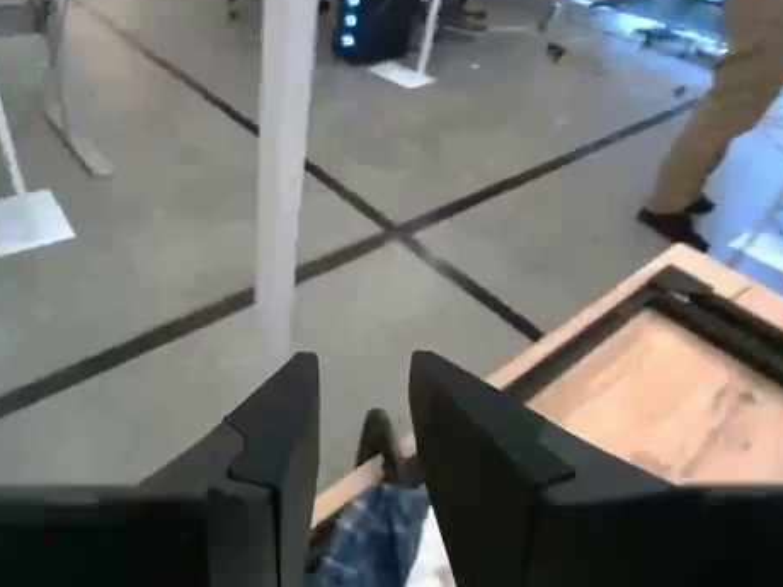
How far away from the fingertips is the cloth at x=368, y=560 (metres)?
0.355 m
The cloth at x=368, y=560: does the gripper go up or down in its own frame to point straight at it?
down
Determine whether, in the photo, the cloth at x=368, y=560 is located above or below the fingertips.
below
